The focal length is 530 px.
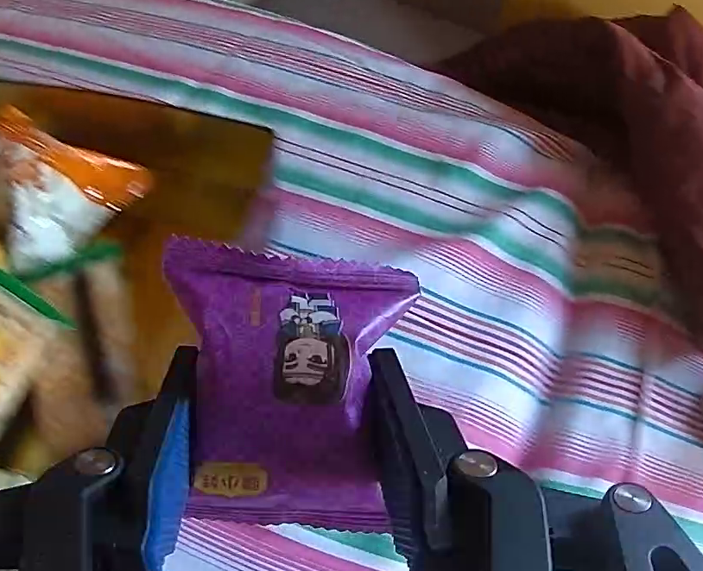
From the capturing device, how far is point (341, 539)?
0.208m

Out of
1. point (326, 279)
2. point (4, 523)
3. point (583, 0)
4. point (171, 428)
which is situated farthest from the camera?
point (583, 0)

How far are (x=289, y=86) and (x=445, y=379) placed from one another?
23.3cm

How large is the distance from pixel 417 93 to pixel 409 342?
0.206 m

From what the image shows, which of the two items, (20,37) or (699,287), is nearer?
(699,287)

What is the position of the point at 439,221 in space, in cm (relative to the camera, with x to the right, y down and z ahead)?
(5.2, -3.7, 30.9)

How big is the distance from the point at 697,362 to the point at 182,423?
31.8 cm

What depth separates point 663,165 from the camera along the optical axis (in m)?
0.303

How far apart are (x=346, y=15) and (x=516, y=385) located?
0.722 meters

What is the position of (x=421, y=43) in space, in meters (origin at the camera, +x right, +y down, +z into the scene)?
(0.118, -0.371, 0.760)

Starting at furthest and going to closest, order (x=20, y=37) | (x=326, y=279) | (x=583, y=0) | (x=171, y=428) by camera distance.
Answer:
(x=583, y=0) > (x=20, y=37) > (x=326, y=279) > (x=171, y=428)

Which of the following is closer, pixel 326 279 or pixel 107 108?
pixel 326 279

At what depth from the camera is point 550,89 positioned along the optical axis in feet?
1.296

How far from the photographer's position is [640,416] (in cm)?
25.9

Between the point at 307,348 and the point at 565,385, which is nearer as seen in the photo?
the point at 307,348

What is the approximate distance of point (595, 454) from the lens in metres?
0.245

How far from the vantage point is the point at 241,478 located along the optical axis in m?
0.100

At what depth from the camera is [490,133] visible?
35.0 centimetres

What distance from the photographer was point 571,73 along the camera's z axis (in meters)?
0.372

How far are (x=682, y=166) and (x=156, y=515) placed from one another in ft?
1.142

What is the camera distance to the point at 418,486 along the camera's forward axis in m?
0.082

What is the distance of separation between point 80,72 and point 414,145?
26.1 cm

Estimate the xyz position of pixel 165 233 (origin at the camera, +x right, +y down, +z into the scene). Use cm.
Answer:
(-10.2, -2.8, 27.9)
